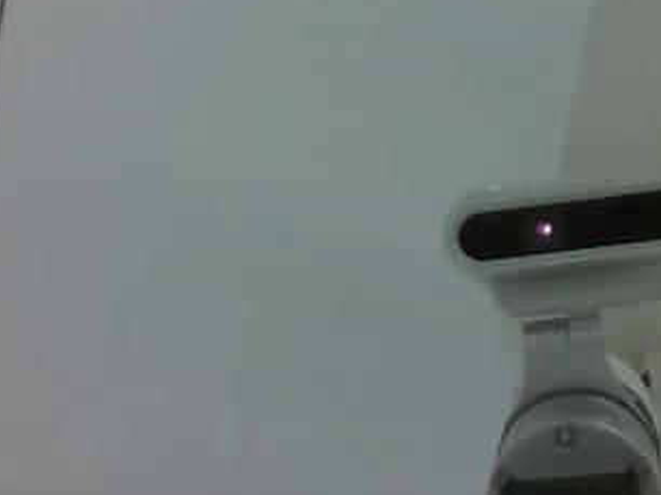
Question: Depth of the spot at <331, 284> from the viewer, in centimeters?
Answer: 89.5 centimeters

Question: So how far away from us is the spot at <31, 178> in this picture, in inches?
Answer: 36.1 inches

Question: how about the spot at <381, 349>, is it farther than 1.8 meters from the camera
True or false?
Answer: False

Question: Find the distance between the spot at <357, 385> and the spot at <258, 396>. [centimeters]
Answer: 6.9 centimeters

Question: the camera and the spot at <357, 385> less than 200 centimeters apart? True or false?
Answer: True

